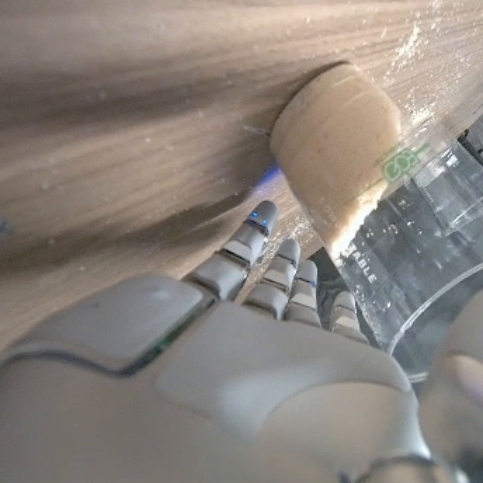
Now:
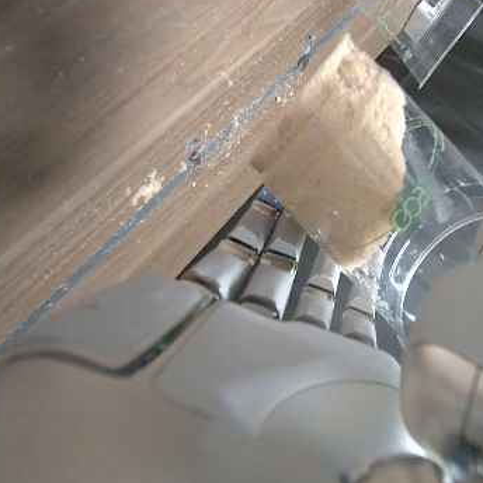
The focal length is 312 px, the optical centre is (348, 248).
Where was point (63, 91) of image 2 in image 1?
[229, 202]
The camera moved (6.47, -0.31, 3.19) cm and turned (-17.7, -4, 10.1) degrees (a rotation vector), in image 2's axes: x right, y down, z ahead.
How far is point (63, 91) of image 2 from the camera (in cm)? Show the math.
In image 1: (229, 202)
Lens distortion: small, but non-square pixels can throw off triangulation
Depth by eye ≈ 14.3 cm
